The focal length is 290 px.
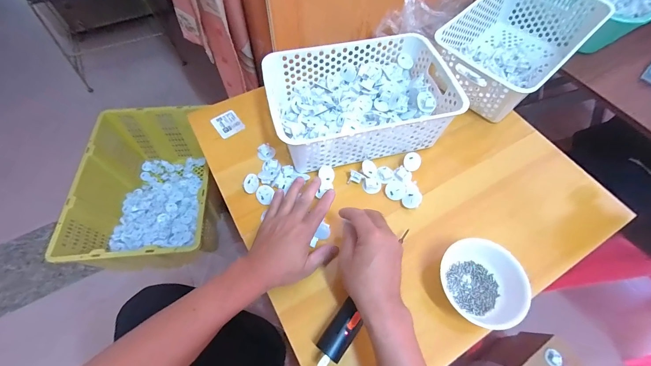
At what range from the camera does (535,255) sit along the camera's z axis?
45.7 cm

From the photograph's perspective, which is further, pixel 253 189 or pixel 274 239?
pixel 253 189

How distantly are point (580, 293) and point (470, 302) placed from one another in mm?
948

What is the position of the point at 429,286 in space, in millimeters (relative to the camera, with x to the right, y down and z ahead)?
(155, 154, 432)

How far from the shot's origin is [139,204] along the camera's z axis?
36.64 inches

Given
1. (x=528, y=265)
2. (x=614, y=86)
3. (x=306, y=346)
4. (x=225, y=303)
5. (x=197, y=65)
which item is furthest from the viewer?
(x=197, y=65)

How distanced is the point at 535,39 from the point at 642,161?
1.566ft

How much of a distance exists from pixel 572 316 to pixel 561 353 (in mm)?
285

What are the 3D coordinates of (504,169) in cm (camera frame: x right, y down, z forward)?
(33.5, -2.4, 54.4)

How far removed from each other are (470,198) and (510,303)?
181 mm

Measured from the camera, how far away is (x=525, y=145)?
56.6 cm

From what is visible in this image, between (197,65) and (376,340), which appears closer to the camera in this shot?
(376,340)

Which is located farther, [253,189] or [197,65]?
[197,65]

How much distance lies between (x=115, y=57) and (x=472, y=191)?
1854 millimetres

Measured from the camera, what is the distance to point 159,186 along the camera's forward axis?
3.348 ft

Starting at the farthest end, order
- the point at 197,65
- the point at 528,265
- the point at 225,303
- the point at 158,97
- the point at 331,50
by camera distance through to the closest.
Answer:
the point at 158,97, the point at 197,65, the point at 331,50, the point at 528,265, the point at 225,303

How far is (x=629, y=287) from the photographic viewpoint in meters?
0.889

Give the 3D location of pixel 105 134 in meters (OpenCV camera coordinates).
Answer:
(-0.688, -0.152, 0.910)

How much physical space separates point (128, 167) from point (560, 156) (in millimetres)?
1232

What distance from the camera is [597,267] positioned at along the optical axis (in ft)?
2.416

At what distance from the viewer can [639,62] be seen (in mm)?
657

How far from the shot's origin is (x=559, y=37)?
648mm

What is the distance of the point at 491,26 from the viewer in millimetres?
695
